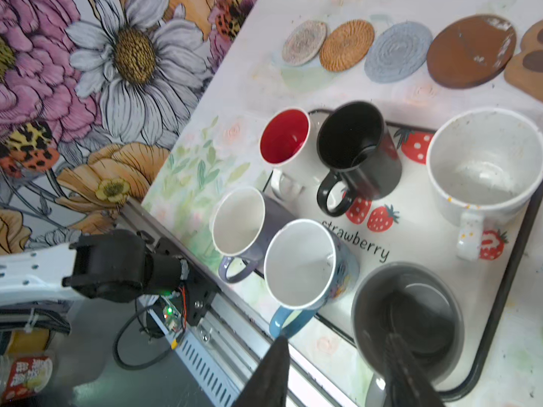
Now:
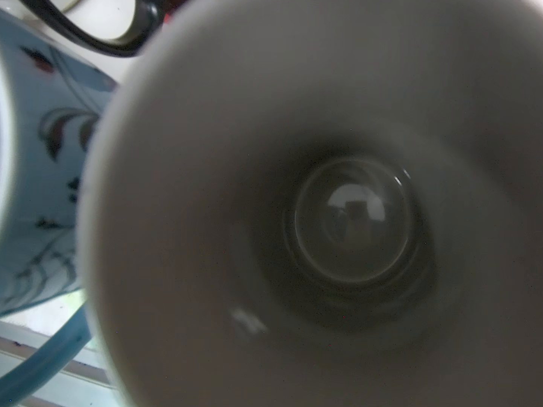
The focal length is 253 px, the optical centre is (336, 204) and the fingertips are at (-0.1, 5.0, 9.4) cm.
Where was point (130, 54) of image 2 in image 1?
[337, 216]
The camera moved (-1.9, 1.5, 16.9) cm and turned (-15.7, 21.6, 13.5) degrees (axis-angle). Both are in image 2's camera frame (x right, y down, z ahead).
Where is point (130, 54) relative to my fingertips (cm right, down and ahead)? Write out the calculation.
Match in image 1: (337, 216)
Lens distortion: small, but non-square pixels can throw off triangulation
Depth by eye ~ 13.6 cm
Right of the camera ~ -11.1 cm
Down from the camera ~ -7.6 cm
Offset = (right, down, depth) - fingertips = (-11.1, -7.6, 13.6) - (-0.1, 5.0, 9.4) = (-11.0, -12.6, 4.2) cm
Is that point where the fingertips would close? no
